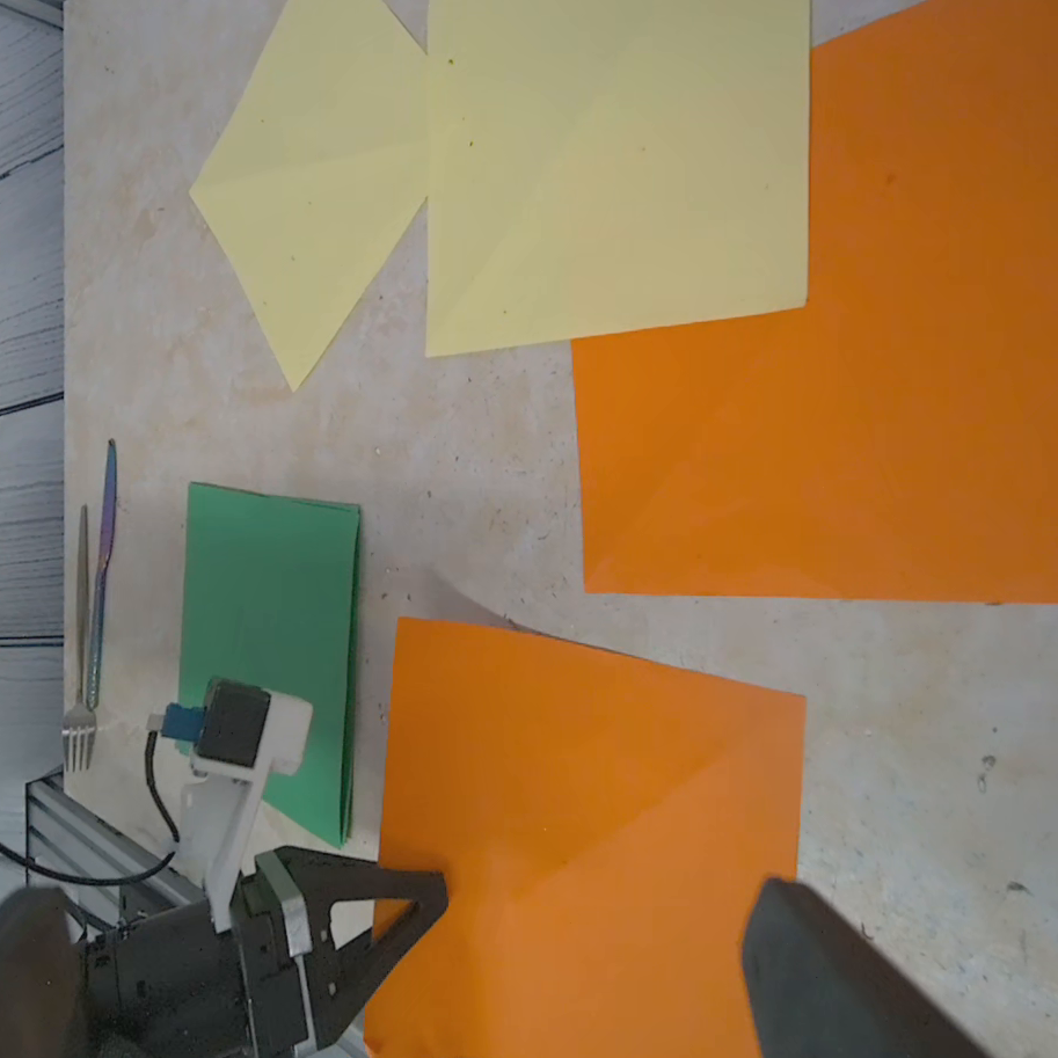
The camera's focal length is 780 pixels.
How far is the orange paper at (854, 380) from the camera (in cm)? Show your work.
True size ~ 18.9 cm
Opposite edges: (825, 44), (873, 598)
Size in the image = sqrt((873 - 825)**2 + (598 - 44)**2) = 556 px
Depth = focal length * true size / size in the image = 780 * 18.9 / 556 = 26.5 cm
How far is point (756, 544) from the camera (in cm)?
30.5
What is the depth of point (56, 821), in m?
0.73
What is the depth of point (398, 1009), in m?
0.39
